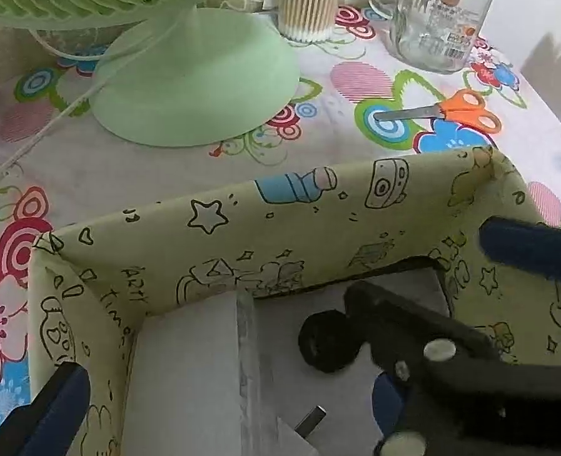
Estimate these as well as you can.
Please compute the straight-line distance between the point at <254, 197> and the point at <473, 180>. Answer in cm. 9.5
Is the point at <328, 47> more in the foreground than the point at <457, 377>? no
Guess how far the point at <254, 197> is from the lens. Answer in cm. 12.7
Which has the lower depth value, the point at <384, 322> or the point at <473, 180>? point at <384, 322>
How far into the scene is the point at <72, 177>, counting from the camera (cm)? 24.5
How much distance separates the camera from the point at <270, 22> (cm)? 35.0
